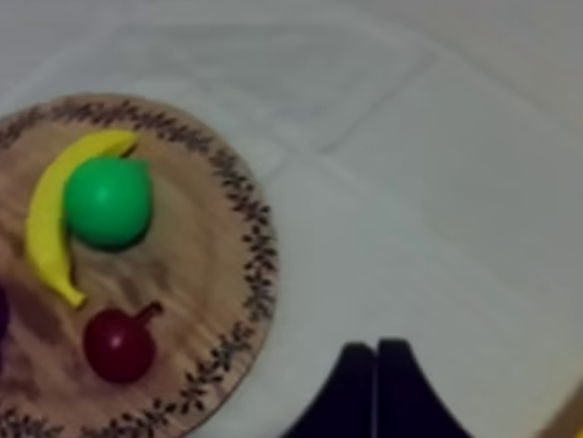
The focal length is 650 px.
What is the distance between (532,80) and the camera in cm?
56.3

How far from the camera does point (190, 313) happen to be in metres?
0.439

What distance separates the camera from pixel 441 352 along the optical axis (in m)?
0.444

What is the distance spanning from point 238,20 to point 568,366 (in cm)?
42.0

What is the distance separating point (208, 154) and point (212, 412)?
0.651 ft

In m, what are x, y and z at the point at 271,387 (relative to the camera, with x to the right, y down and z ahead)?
(-0.015, 0.113, 0.424)

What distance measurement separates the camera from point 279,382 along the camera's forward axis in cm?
42.6

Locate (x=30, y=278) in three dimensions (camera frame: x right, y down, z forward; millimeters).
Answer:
(-195, 43, 447)

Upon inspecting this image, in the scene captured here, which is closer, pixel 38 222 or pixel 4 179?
pixel 38 222

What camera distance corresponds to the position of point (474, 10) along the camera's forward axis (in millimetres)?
563

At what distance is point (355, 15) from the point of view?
0.601 meters

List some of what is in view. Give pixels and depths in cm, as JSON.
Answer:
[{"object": "board", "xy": [192, 281], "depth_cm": 45.3}]

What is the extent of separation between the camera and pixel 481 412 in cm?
42.4

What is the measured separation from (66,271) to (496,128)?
37.8 centimetres

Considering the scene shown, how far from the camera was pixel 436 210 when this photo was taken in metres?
0.501

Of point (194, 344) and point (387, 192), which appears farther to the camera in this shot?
point (387, 192)

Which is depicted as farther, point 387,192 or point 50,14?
point 50,14
